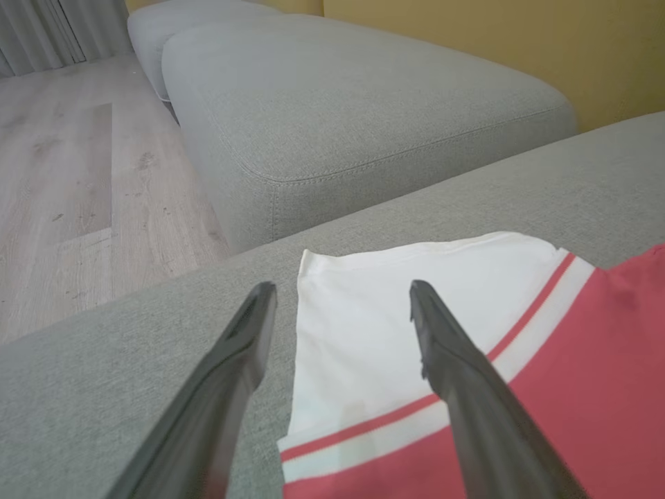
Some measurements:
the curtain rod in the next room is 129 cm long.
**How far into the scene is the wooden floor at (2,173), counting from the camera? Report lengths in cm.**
123.3 centimetres

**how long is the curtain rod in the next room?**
129 cm

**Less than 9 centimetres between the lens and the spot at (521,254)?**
Nope

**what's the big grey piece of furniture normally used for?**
sitting or lounging on

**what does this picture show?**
a view past two dark gripper fingers of a red and white cloth lying on a grey sofa, with a pale wood-look floor off to the left.

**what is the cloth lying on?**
the cloth is on the grey upholstered seat.

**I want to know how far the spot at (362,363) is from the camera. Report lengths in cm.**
15.5 centimetres

